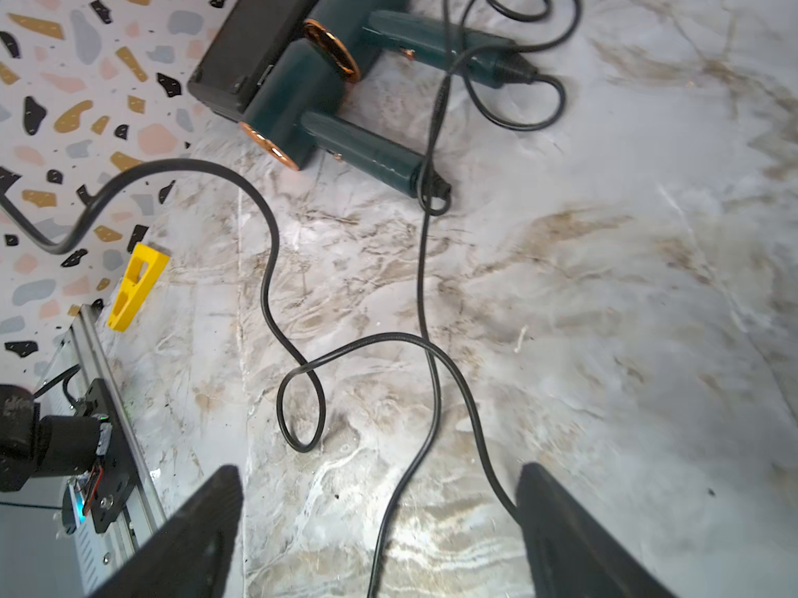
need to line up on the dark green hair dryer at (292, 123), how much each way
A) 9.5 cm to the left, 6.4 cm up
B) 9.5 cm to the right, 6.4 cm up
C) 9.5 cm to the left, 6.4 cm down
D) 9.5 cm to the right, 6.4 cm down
A) 9.5 cm to the left, 6.4 cm up
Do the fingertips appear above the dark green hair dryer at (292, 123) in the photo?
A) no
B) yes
A) no
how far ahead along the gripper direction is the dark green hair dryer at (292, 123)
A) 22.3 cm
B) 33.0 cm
B) 33.0 cm
